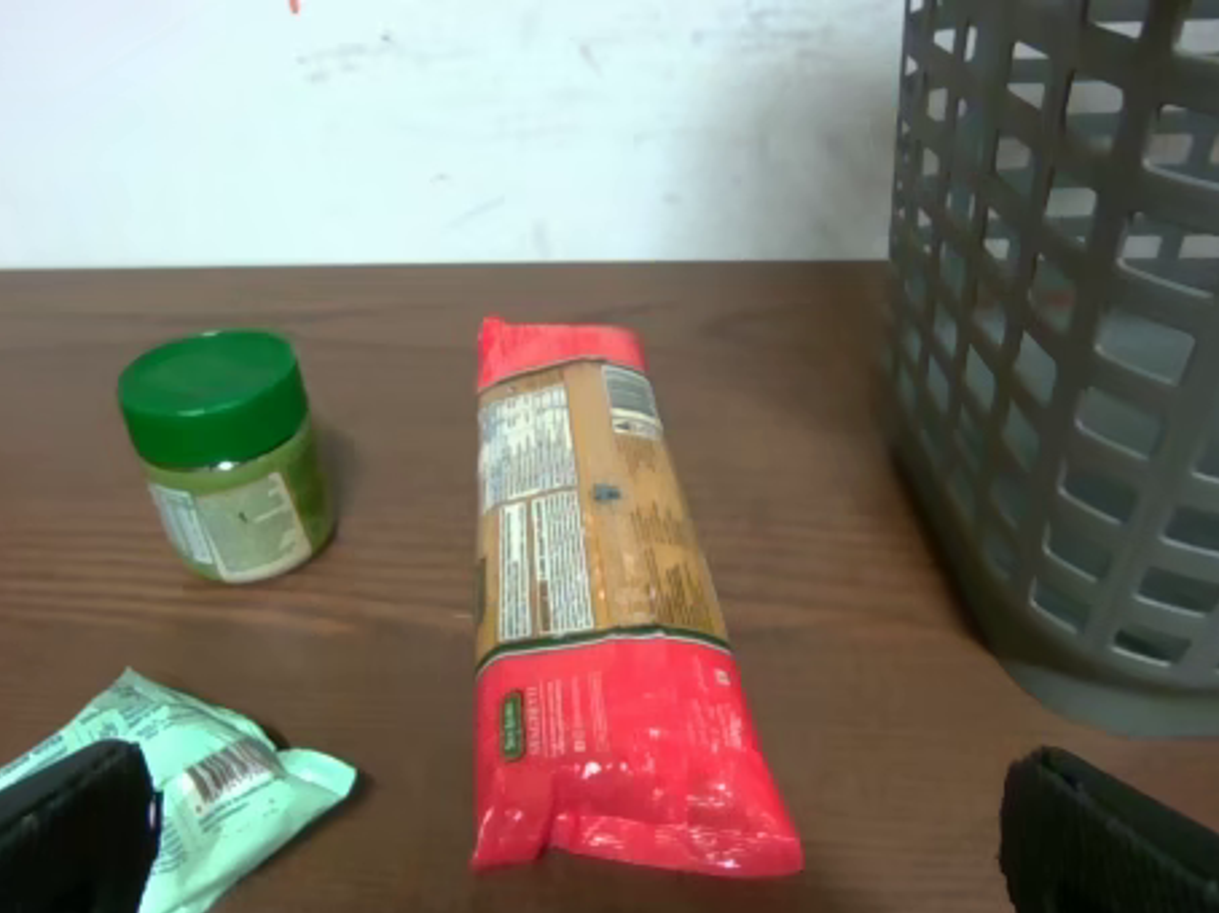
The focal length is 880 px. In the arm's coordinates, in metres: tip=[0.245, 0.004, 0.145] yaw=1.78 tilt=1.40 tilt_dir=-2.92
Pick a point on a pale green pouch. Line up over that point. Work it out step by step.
Pale green pouch: pixel (242, 790)
Going straight down, the gripper lands: below the image
Error right in the image ≈ -0.095 m
Error up in the image ≈ 0.087 m
Image right, in the arm's axes = (cos(yaw), sin(yaw)) = (cos(1.78), sin(1.78)) = (-0.208, 0.978)
Image up, in the arm's axes = (-sin(yaw), cos(yaw)) = (-0.978, -0.208)
Move = error right × image right + error up × image up = -0.095 × (-0.208, 0.978) + 0.087 × (-0.978, -0.208) = (-0.065, -0.111) m
New position = tip + move = (0.245, 0.004) + (-0.065, -0.111) = (0.180, -0.107) m
Distance to move = √((-0.065)² + (-0.111)²) = 0.129 m
Lined up before the move (within 0.02 m)? 0.129 ≥ 0.02, so no
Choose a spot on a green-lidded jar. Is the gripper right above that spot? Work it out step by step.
Green-lidded jar: pixel (213, 390)
Going straight down, the gripper lands: below the image
Error right in the image ≈ -0.135 m
Error up in the image ≈ 0.219 m
Image right, in the arm's axes = (cos(yaw), sin(yaw)) = (cos(1.78), sin(1.78)) = (-0.208, 0.978)
Image up, in the arm's axes = (-sin(yaw), cos(yaw)) = (-0.978, -0.208)
Move = error right × image right + error up × image up = -0.135 × (-0.208, 0.978) + 0.219 × (-0.978, -0.208) = (-0.186, -0.178) m
New position = tip + move = (0.245, 0.004) + (-0.186, -0.178) = (0.059, -0.174) m
Distance to move = √((-0.186)² + (-0.178)²) = 0.257 m
Lined up (within 0.02 m)? 0.257 ≥ 0.02, so no
